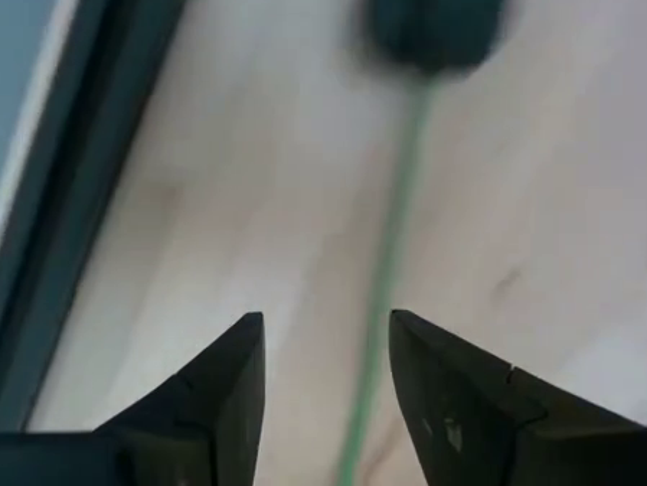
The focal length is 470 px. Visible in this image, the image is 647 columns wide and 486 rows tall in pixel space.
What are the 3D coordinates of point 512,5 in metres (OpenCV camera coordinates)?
(0.052, -0.066, 0.133)

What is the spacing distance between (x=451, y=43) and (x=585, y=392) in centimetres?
13.3

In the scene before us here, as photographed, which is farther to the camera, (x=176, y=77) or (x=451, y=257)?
(x=451, y=257)

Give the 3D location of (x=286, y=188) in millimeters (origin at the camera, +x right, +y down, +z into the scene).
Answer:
(-11, -16, 138)

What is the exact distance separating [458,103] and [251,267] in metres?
0.078

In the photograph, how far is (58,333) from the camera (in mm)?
138

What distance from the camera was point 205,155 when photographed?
13.1cm

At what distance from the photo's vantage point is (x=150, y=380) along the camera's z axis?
0.149 metres

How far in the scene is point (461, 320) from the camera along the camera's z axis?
160 mm

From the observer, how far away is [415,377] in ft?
0.297

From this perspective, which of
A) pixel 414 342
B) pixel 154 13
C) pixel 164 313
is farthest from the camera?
pixel 164 313

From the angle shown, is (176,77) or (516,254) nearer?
(176,77)

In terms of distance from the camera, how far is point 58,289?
0.432 ft

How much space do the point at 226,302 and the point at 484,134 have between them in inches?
3.66

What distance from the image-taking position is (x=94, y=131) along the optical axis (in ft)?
0.392

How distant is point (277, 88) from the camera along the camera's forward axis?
0.424ft

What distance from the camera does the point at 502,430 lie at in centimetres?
6.3

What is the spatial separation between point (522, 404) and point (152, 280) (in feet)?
0.359

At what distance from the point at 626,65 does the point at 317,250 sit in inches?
4.12

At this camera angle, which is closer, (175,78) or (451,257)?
(175,78)

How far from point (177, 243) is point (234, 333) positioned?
5.6 cm

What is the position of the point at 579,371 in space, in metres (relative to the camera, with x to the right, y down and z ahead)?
(0.091, 0.046, 0.174)

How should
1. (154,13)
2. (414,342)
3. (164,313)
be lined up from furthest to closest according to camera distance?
(164,313) > (154,13) > (414,342)
